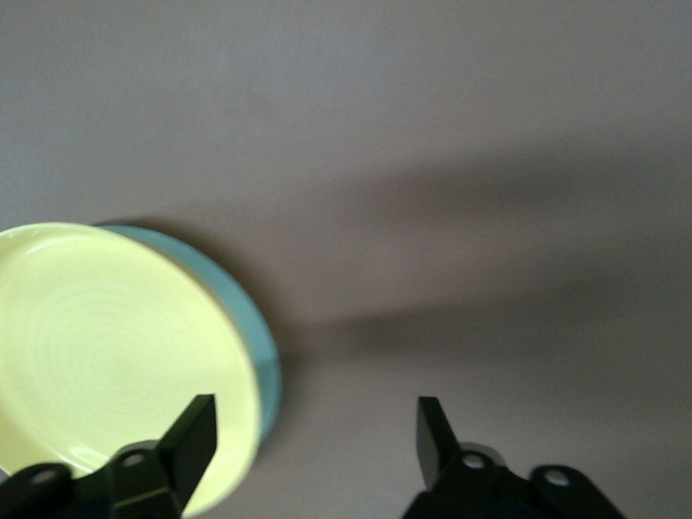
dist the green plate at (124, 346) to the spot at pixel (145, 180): 10.5 cm
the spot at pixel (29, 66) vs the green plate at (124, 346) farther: the green plate at (124, 346)
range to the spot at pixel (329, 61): 20.3 cm
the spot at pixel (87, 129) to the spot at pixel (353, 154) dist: 14.7 cm
